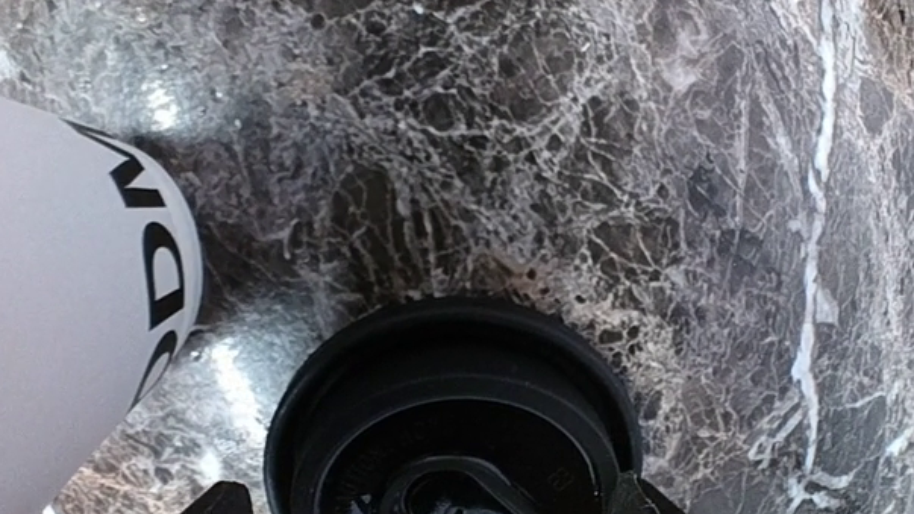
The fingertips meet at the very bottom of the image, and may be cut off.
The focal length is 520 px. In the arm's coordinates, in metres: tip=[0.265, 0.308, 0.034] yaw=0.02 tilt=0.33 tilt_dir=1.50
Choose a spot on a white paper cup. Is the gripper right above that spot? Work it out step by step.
White paper cup: pixel (81, 264)
Spot straight below the gripper: (429, 493)
Gap right in the picture ≈ -0.050 m
Gap up in the picture ≈ 0.053 m
Picture right, in the arm's axes = (cos(yaw), sin(yaw)) = (cos(0.02), sin(0.02)) = (1.000, 0.020)
Picture up, in the arm's axes = (-sin(yaw), cos(yaw)) = (-0.020, 1.000)
Move = gap right × picture right + gap up × picture up = -0.050 × (1.000, 0.020) + 0.053 × (-0.020, 1.000) = (-0.051, 0.052) m
New position = tip + move = (0.265, 0.308) + (-0.051, 0.052) = (0.214, 0.360) m
Distance to move = √((-0.051)² + 0.052²) = 0.073 m
Lined up (within 0.02 m)? 0.073 ≥ 0.02, so no
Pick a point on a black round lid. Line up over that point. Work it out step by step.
Black round lid: pixel (453, 438)
Spot straight below the gripper: (429, 493)
Gap right in the picture ≈ 0.005 m
Gap up in the picture ≈ 0.014 m
Picture right, in the arm's axes = (cos(yaw), sin(yaw)) = (cos(0.02), sin(0.02)) = (1.000, 0.020)
Picture up, in the arm's axes = (-sin(yaw), cos(yaw)) = (-0.020, 1.000)
Move = gap right × picture right + gap up × picture up = 0.005 × (1.000, 0.020) + 0.014 × (-0.020, 1.000) = (0.005, 0.014) m
New position = tip + move = (0.265, 0.308) + (0.005, 0.014) = (0.270, 0.322) m
Distance to move = √(0.005² + 0.014²) = 0.015 m
Lined up before the move (within 0.02 m)? 0.015 < 0.02, so yes
